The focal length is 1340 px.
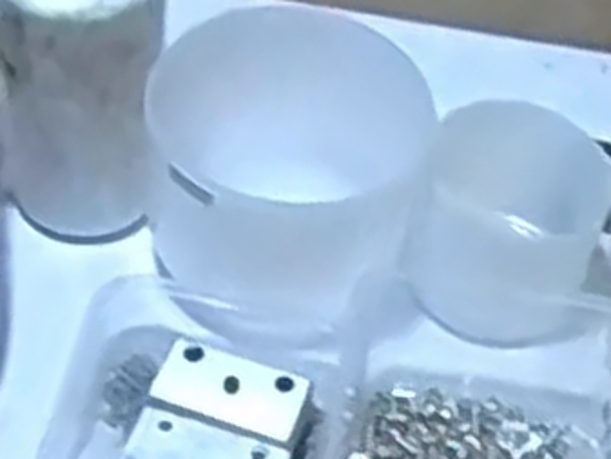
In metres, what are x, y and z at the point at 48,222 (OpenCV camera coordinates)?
(-0.121, -0.003, 0.629)

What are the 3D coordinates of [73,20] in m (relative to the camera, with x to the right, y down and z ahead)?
(-0.092, -0.083, 0.535)

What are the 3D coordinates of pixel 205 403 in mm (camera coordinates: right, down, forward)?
(-40, 70, 535)

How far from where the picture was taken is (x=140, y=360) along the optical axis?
1.907 feet

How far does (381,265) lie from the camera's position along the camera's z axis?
1.933 feet

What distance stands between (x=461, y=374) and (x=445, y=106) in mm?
120

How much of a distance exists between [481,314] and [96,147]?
0.19 m

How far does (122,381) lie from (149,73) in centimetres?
13.3

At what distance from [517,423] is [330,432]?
0.271ft

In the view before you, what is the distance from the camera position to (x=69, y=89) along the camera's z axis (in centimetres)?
55.9

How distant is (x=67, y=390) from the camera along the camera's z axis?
0.55 meters

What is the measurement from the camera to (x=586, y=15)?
0.90 metres

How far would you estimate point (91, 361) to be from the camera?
0.57 metres

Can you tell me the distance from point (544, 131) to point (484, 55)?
13.3 cm

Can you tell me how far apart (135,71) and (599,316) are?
0.24m

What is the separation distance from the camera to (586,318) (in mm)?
615

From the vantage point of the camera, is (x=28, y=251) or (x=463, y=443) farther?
(x=28, y=251)

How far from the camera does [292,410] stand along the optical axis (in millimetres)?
539

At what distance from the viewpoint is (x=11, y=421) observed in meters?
0.57
